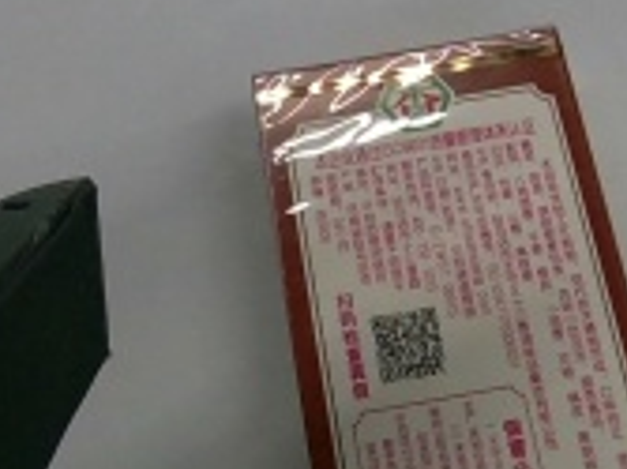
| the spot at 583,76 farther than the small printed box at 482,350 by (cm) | 4 |
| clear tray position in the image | No clear tray visible. |
